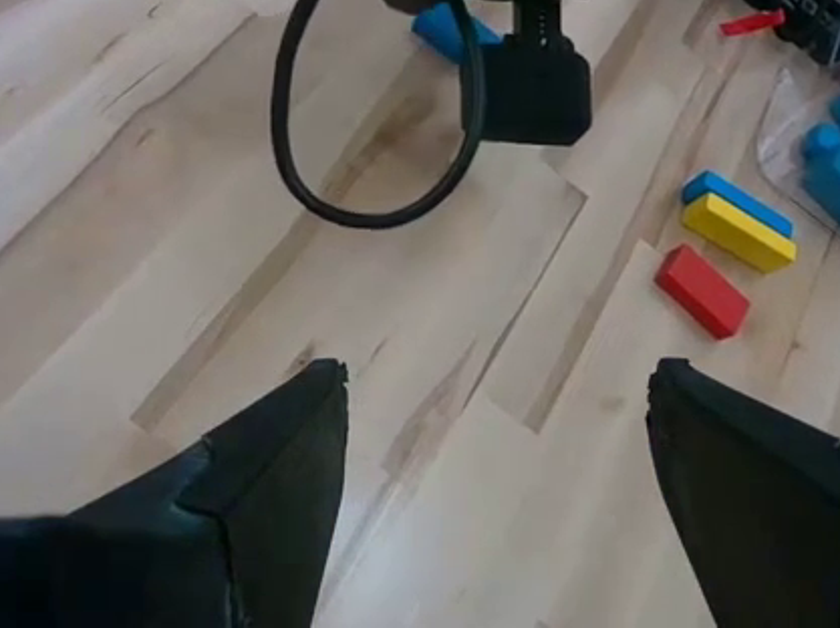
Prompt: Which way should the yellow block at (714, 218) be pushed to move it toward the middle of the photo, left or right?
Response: left

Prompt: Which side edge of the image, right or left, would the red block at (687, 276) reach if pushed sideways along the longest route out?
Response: left

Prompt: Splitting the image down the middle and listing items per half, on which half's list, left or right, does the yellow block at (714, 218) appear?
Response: right

